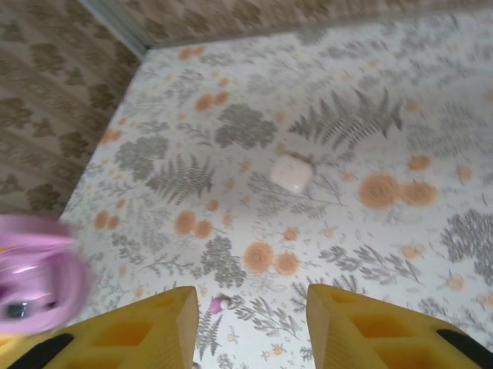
Input: Which way do you shift the gripper sideways to narrow the gap between it and the closed white case near (290, 174)?
Output: right
Input: Is the loose pink earbud near (218, 304) currently left of the gripper? Answer yes or no.
Output: Yes.
Input: On screen, is the closed white case near (290, 174) positioned down or up compared with the loose pink earbud near (218, 304)?
Output: up
